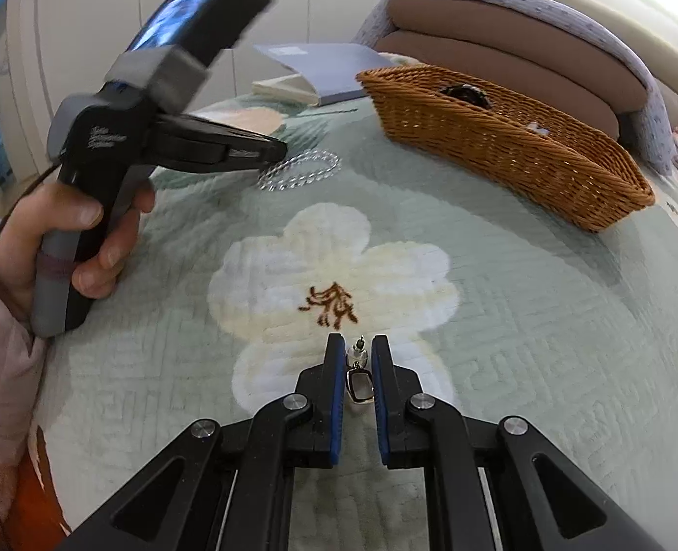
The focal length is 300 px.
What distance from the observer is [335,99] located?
354 millimetres

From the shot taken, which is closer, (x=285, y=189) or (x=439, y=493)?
(x=439, y=493)

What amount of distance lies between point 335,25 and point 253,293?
1.565m

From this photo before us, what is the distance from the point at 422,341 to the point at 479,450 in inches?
2.93

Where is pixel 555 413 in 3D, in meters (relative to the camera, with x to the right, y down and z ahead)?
(0.099, 0.066, 0.103)

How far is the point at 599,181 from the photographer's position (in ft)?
0.484

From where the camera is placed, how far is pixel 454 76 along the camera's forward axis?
0.310 m

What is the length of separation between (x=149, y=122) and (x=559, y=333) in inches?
8.83

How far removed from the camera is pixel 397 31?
557mm

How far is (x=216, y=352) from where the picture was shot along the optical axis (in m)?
0.128

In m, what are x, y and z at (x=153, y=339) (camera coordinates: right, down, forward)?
(-0.095, 0.033, 0.130)

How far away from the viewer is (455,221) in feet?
0.624

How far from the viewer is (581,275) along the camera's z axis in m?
0.159

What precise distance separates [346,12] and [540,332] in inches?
65.67

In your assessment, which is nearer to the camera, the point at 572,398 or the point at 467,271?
the point at 572,398

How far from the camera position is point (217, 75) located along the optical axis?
89.9 cm

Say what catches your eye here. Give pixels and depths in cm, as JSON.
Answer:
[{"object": "small gold earring", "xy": [359, 379], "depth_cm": 11.2}]

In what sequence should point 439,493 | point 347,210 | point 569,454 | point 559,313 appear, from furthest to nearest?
point 347,210, point 559,313, point 569,454, point 439,493
